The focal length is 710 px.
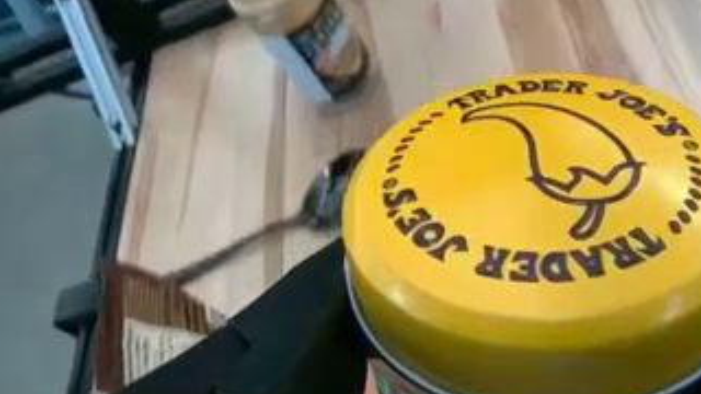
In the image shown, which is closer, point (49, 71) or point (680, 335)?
point (680, 335)

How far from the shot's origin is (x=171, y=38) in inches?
26.64

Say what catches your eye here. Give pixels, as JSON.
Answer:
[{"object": "yellow-lidded dark glass jar", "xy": [553, 246]}]

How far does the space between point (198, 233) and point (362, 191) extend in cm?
46.4

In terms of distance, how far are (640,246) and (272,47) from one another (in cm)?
43.6

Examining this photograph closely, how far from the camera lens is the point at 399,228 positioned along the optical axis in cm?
7.7

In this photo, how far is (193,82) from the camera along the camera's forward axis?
632mm

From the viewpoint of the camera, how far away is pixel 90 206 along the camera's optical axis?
1.99m

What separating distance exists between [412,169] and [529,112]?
1.7 centimetres

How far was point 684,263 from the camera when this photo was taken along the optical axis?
66 mm

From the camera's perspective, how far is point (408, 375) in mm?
79

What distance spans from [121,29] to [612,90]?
2.066 ft

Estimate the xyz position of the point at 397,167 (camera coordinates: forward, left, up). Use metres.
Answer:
(0.085, -0.006, 0.004)

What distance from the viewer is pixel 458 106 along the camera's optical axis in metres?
0.09

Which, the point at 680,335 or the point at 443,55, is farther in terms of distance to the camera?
the point at 443,55

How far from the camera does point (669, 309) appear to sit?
64mm

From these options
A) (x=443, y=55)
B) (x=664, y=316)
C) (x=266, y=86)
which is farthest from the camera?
(x=266, y=86)

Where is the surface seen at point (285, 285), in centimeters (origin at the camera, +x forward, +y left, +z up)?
(8.8, 0.7, -1.0)
